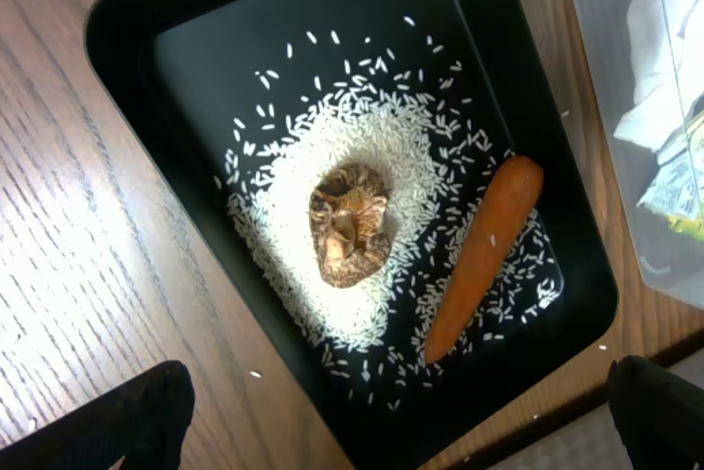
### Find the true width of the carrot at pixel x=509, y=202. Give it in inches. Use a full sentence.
A grasp on the carrot at pixel x=509, y=202 requires a jaw opening of about 1.0 inches.

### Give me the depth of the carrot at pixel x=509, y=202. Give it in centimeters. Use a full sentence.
The range from the camera to the carrot at pixel x=509, y=202 is 25.2 centimeters.

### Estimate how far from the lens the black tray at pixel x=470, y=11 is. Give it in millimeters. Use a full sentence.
Along the camera's viewing axis, the black tray at pixel x=470, y=11 is 246 millimeters out.

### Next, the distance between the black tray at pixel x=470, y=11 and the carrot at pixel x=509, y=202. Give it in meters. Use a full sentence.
Between the black tray at pixel x=470, y=11 and the carrot at pixel x=509, y=202, the distance is 0.109 meters.

